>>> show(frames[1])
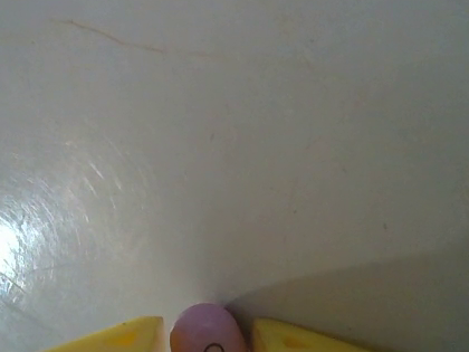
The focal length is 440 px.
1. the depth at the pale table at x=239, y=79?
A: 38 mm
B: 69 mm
B
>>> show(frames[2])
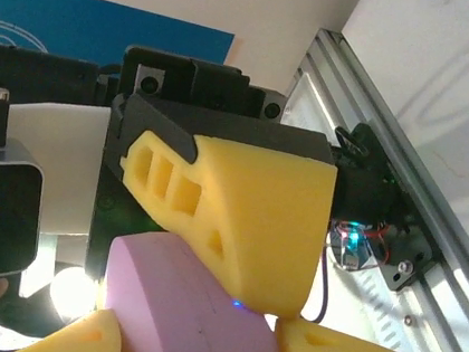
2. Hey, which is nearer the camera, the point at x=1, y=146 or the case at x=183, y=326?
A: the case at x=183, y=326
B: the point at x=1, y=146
A
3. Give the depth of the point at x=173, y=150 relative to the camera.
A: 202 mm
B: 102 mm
B
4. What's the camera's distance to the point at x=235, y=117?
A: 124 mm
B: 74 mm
A
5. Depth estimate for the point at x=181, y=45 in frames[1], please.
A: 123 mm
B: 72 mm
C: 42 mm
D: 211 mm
B
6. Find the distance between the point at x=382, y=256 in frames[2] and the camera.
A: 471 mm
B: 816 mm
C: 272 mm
A
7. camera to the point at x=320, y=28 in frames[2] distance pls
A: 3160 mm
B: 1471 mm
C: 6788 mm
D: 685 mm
D
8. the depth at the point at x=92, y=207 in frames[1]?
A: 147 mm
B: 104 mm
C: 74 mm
B
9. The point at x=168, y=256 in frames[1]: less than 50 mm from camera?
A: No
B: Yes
A
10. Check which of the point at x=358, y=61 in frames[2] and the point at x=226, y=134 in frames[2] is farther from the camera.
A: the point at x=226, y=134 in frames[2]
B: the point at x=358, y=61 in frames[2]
B
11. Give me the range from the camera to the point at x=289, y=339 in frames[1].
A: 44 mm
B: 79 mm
B
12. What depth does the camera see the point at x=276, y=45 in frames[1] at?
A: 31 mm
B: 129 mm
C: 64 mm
C
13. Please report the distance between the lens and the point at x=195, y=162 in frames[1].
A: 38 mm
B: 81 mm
B
